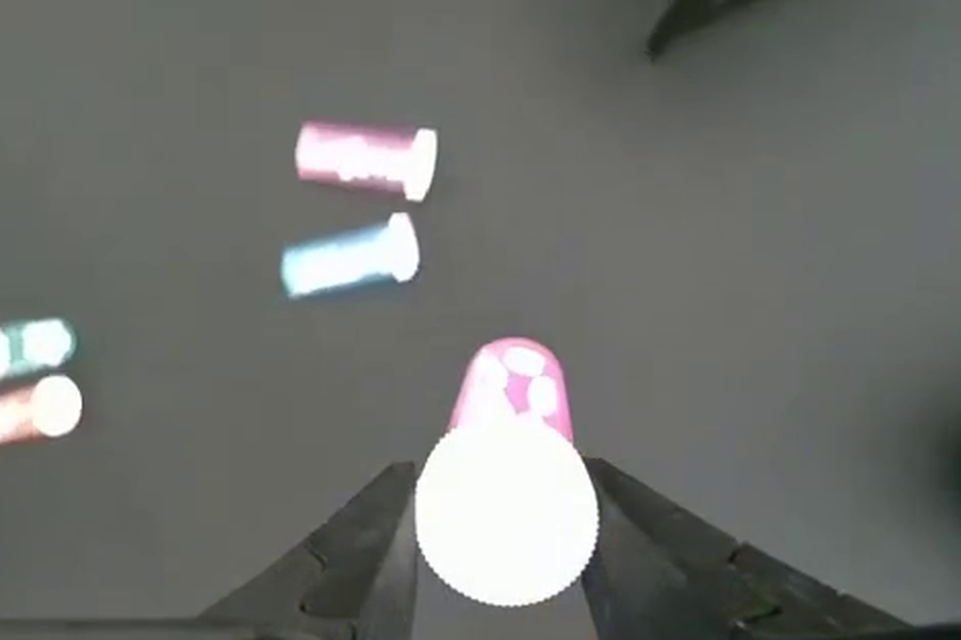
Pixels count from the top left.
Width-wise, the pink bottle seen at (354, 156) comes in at 2.9 cm.
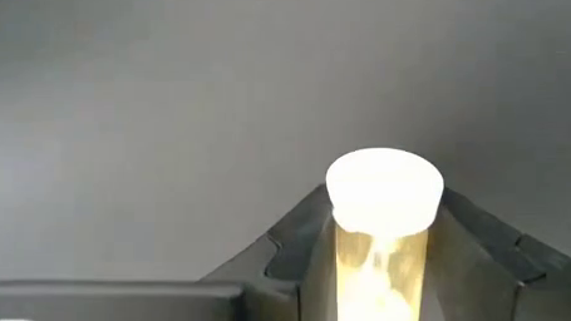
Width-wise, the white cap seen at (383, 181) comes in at 2.6 cm.
